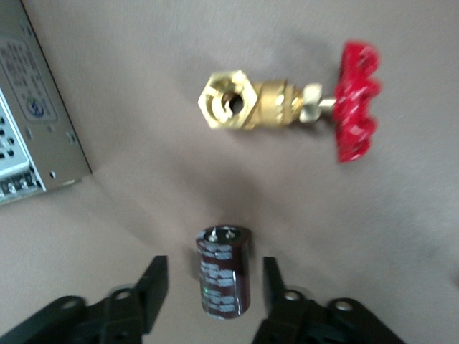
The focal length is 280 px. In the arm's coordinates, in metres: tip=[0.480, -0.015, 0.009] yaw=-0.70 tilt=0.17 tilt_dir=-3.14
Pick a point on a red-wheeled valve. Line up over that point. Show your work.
Red-wheeled valve: pixel (287, 107)
Going straight down, the gripper lands at: (214, 279)
Error right in the picture ≈ 0.040 m
Error up in the picture ≈ 0.097 m
Picture right, in the arm's axes = (cos(yaw), sin(yaw)) = (cos(-0.70), sin(-0.70)) = (0.765, -0.644)
Picture up, in the arm's axes = (-sin(yaw), cos(yaw)) = (0.644, 0.765)
Move = error right × picture right + error up × picture up = 0.040 × (0.765, -0.644) + 0.097 × (0.644, 0.765) = (0.093, 0.048) m
Goal = tip + move = (0.480, -0.015) + (0.093, 0.048) = (0.573, 0.033) m
Length of the move = √(0.093² + 0.048²) = 0.105 m
Lined up already (within 0.02 m)? 0.105 ≥ 0.02, so no
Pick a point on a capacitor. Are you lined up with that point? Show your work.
Capacitor: pixel (224, 281)
Going straight down, the gripper lands at: (214, 279)
Error right in the picture ≈ 0.008 m
Error up in the picture ≈ 0.009 m
Picture right, in the arm's axes = (cos(yaw), sin(yaw)) = (cos(-0.70), sin(-0.70)) = (0.765, -0.644)
Picture up, in the arm's axes = (-sin(yaw), cos(yaw)) = (0.644, 0.765)
Move = error right × picture right + error up × picture up = 0.008 × (0.765, -0.644) + 0.009 × (0.644, 0.765) = (0.012, 0.002) m
Goal = tip + move = (0.480, -0.015) + (0.012, 0.002) = (0.492, -0.013) m
Length of the move = √(0.012² + 0.002²) = 0.012 m
Lined up (within 0.02 m)? 0.012 < 0.02, so yes
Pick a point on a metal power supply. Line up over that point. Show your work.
Metal power supply: pixel (29, 107)
Going straight down, the gripper lands at: (214, 279)
Error right in the picture ≈ -0.094 m
Error up in the picture ≈ 0.101 m
Picture right, in the arm's axes = (cos(yaw), sin(yaw)) = (cos(-0.70), sin(-0.70)) = (0.765, -0.644)
Picture up, in the arm's axes = (-sin(yaw), cos(yaw)) = (0.644, 0.765)
Move = error right × picture right + error up × picture up = -0.094 × (0.765, -0.644) + 0.101 × (0.644, 0.765) = (-0.007, 0.138) m
Goal = tip + move = (0.480, -0.015) + (-0.007, 0.138) = (0.473, 0.123) m
Length of the move = √((-0.007)² + 0.138²) = 0.138 m
Lined up already (within 0.02 m)? 0.138 ≥ 0.02, so no
